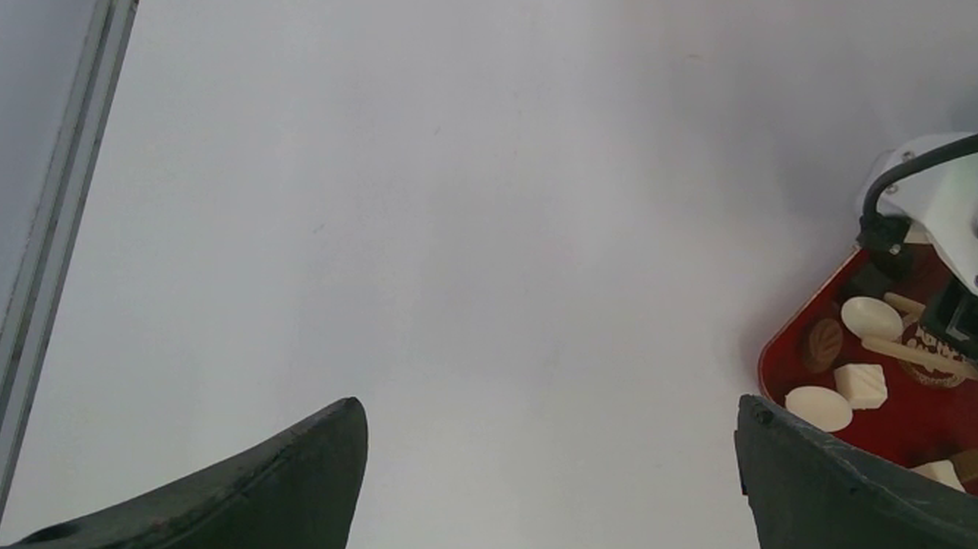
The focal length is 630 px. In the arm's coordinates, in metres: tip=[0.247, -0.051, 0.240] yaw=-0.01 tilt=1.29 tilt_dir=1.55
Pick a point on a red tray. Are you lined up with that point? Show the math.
Red tray: pixel (939, 419)
Where the gripper would land if lowered vertically: (530, 525)
Gap right in the picture ≈ 0.261 m
Gap up in the picture ≈ 0.067 m
Picture right, in the arm's axes = (cos(yaw), sin(yaw)) = (cos(-0.01), sin(-0.01)) = (1.000, -0.010)
Picture up, in the arm's axes = (-sin(yaw), cos(yaw)) = (0.010, 1.000)
Move = gap right × picture right + gap up × picture up = 0.261 × (1.000, -0.010) + 0.067 × (0.010, 1.000) = (0.262, 0.064) m
Target = tip + move = (0.247, -0.051) + (0.262, 0.064) = (0.509, 0.013) m
Distance to move = √(0.262² + 0.064²) = 0.270 m
Lined up (within 0.02 m)? 0.270 ≥ 0.02, so no
